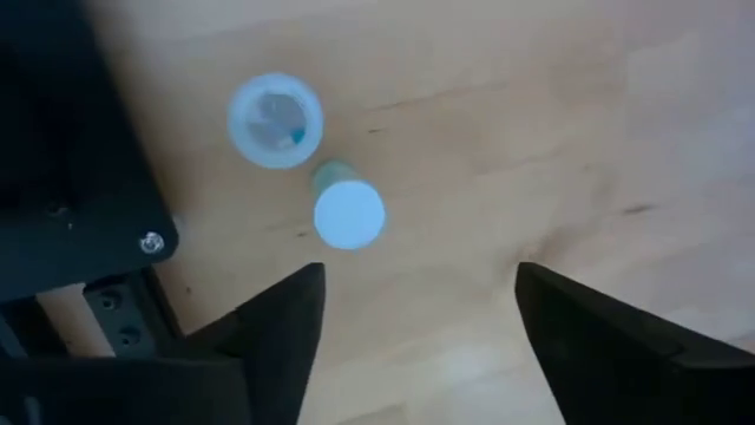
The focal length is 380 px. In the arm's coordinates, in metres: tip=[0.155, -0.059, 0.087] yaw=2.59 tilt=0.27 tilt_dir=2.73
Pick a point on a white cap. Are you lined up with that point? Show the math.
White cap: pixel (348, 215)
Spot straight below the gripper: (380, 235)
Offset right in the picture ≈ -0.012 m
Offset up in the picture ≈ 0.009 m
Picture right, in the arm's axes = (cos(yaw), sin(yaw)) = (cos(2.59), sin(2.59)) = (-0.852, 0.524)
Picture up, in the arm's axes = (-sin(yaw), cos(yaw)) = (-0.524, -0.852)
Move = offset right × picture right + offset up × picture up = -0.012 × (-0.852, 0.524) + 0.009 × (-0.524, -0.852) = (0.006, -0.014) m
Goal = tip + move = (0.155, -0.059) + (0.006, -0.014) = (0.161, -0.073) m
Length of the move = √(0.006² + (-0.014)²) = 0.015 m
Lined up (within 0.02 m)? 0.015 < 0.02, so yes
